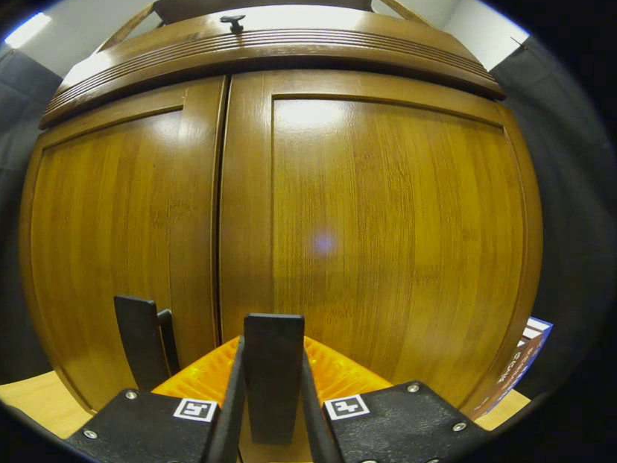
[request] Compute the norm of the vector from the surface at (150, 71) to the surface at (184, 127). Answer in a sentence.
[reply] The 3D distance between the surface at (150, 71) and the surface at (184, 127) comes to 9.3 cm.
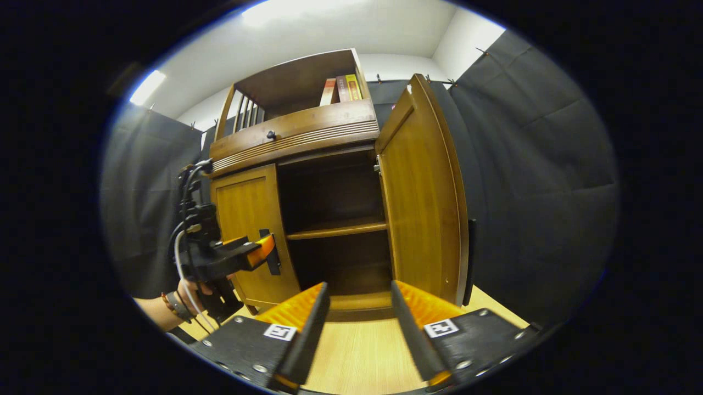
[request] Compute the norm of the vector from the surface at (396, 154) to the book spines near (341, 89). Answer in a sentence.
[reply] The 3D distance between the surface at (396, 154) and the book spines near (341, 89) comes to 53.9 cm.
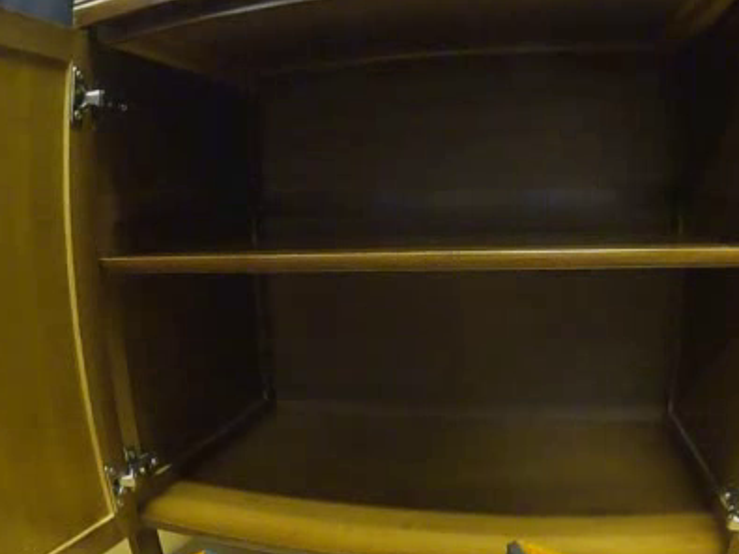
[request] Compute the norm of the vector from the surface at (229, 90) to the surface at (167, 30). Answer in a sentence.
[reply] The 3D distance between the surface at (229, 90) and the surface at (167, 30) comes to 25.4 cm.
